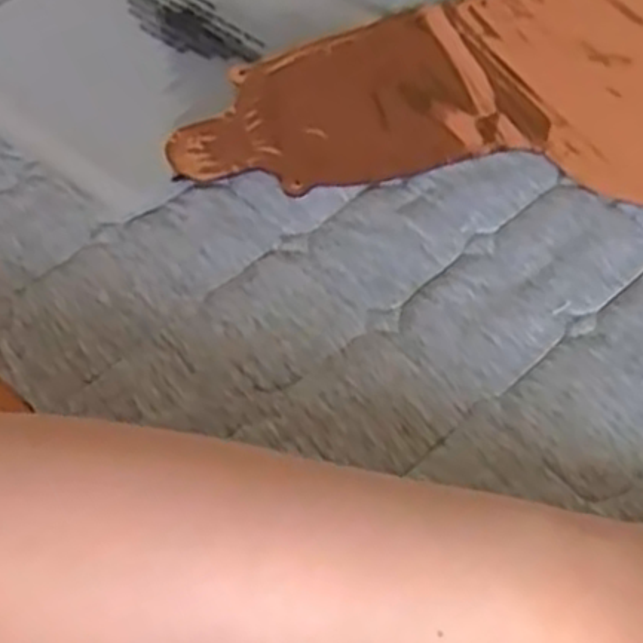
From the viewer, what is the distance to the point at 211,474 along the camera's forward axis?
324 millimetres

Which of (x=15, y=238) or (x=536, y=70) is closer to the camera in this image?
(x=15, y=238)

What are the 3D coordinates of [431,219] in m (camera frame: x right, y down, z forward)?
(0.054, -0.050, 0.470)

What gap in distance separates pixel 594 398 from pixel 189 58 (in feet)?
1.025

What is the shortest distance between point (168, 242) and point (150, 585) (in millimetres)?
208

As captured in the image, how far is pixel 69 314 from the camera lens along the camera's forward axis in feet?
1.506

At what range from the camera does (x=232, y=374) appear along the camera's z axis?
1.412 feet

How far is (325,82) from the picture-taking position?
52.7 centimetres

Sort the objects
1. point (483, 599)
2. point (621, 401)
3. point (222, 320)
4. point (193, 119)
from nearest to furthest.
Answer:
1. point (483, 599)
2. point (621, 401)
3. point (222, 320)
4. point (193, 119)

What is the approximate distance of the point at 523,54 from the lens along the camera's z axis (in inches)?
21.47

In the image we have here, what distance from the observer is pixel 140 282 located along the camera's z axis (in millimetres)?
463

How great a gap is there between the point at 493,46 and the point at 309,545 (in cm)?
34.7

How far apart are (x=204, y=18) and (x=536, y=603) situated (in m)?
0.411

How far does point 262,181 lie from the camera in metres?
0.495

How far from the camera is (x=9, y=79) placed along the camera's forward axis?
57.7 cm

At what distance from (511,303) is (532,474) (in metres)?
0.087

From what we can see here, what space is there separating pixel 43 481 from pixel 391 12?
0.370 metres

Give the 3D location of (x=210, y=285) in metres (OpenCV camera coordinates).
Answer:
(-0.052, -0.017, 0.461)

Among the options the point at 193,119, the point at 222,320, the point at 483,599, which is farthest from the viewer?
the point at 193,119

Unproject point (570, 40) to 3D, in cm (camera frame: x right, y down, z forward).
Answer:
(14.4, -16.2, 54.2)

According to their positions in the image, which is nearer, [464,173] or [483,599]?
[483,599]

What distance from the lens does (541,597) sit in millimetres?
306

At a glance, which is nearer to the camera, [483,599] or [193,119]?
[483,599]
